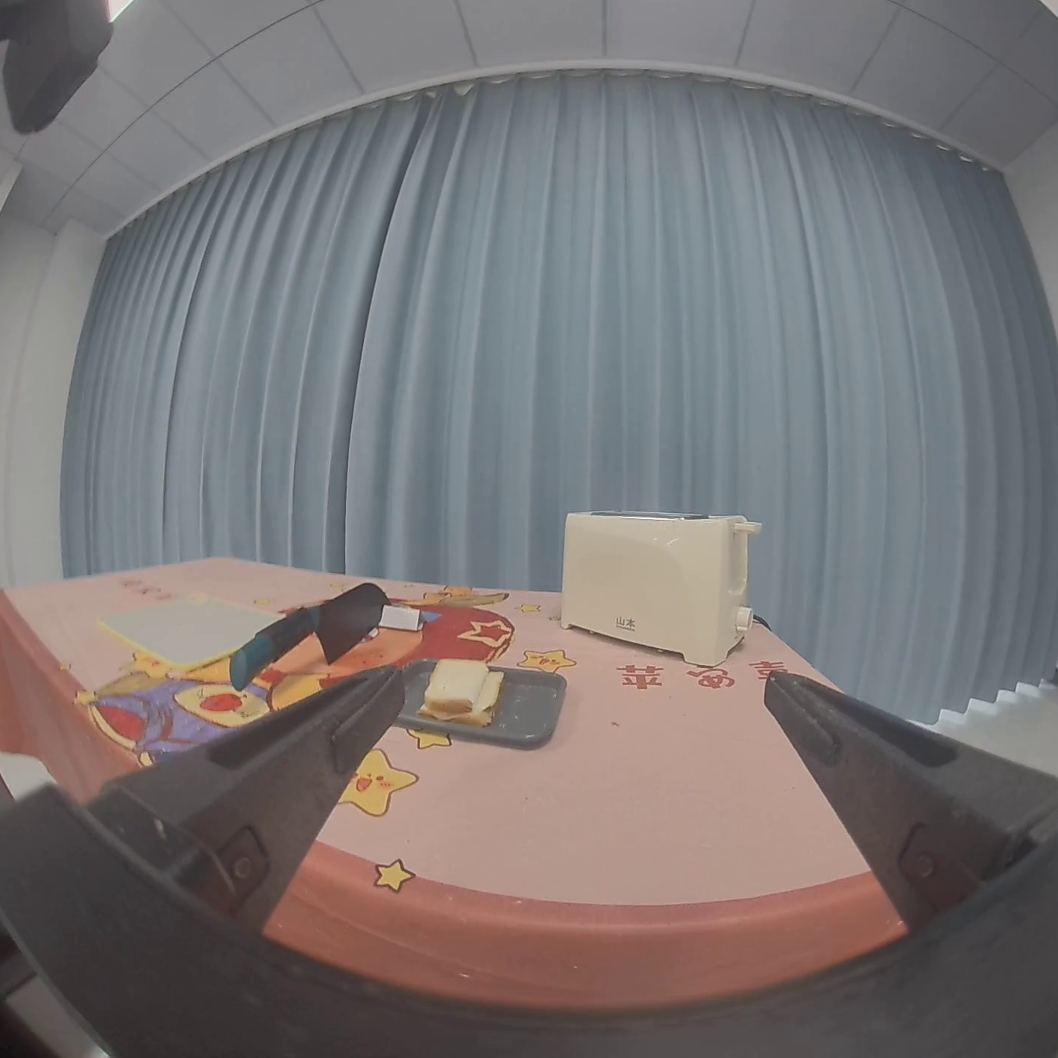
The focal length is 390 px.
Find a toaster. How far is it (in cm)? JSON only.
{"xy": [644, 578], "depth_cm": 43.3}
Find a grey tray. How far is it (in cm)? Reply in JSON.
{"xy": [530, 701], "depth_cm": 31.0}
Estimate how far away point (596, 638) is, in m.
0.47
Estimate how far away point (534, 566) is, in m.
1.18
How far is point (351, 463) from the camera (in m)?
1.19
